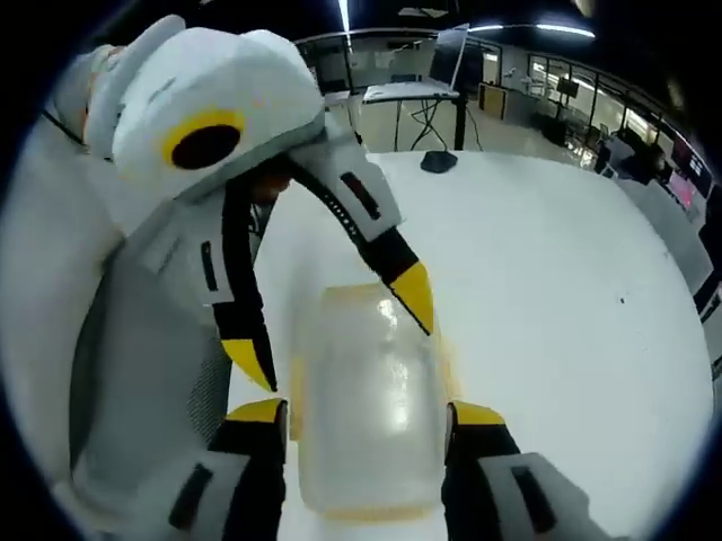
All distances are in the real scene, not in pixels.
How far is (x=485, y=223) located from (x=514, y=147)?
3110 mm

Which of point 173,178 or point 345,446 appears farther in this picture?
point 345,446

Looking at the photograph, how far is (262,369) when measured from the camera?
0.129 meters

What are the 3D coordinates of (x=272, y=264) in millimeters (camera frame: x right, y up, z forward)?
(-133, 33, 334)

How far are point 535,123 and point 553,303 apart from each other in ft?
16.781

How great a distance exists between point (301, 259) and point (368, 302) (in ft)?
0.405

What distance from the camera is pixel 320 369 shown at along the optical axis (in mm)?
232

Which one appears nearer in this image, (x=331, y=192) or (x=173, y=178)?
(x=173, y=178)

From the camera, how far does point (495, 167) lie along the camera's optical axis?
45.0 centimetres

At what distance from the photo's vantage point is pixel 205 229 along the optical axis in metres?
0.100

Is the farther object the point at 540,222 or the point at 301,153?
the point at 540,222

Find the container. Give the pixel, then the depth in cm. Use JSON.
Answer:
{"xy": [367, 395], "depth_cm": 21.1}

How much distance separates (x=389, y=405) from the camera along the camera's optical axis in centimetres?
20.2

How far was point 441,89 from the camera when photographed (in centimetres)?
47.3

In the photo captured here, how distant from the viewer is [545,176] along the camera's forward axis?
0.426m

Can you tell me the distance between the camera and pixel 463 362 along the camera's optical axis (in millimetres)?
216

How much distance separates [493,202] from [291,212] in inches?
14.63

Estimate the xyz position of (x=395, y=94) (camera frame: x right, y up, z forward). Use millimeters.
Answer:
(92, 537, 495)
